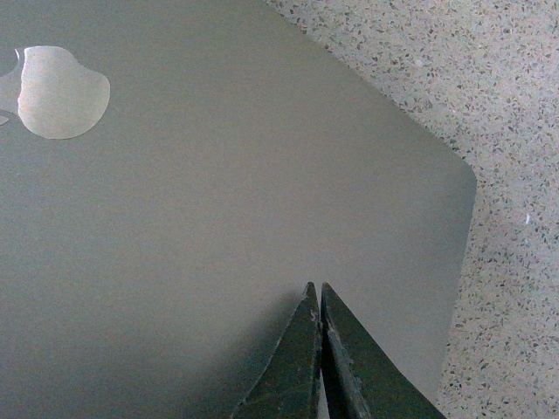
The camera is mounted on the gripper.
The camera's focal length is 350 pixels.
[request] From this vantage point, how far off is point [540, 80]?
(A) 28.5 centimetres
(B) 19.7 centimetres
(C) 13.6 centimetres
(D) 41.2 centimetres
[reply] B
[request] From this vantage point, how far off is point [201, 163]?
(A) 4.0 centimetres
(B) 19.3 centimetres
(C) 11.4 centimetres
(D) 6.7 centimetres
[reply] C
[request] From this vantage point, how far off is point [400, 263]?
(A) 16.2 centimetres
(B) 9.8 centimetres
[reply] A
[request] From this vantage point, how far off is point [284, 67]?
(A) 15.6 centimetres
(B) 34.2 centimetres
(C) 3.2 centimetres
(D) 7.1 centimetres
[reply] A
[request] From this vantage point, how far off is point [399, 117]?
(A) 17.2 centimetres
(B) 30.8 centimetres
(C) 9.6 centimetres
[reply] A
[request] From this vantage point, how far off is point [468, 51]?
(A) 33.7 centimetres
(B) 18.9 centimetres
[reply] B
